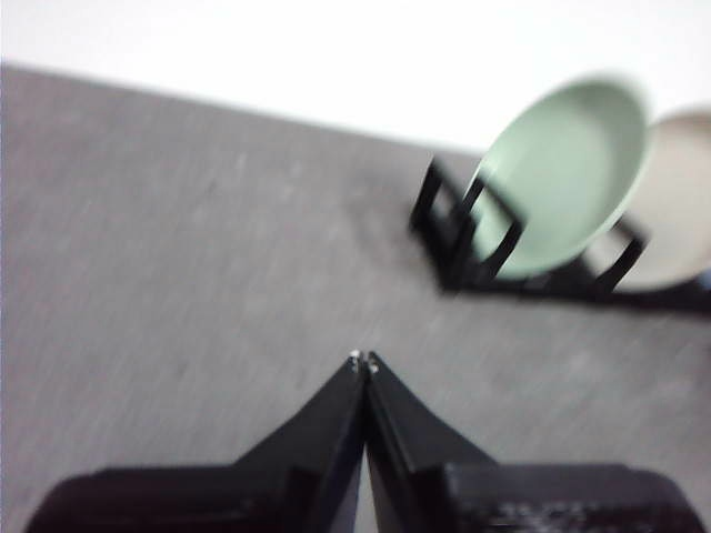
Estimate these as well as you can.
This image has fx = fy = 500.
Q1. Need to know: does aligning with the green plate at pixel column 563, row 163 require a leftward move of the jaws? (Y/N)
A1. N.

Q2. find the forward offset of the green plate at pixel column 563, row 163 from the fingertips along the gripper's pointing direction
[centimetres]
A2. ~38.2 cm.

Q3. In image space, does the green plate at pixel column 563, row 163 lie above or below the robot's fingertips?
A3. Above.

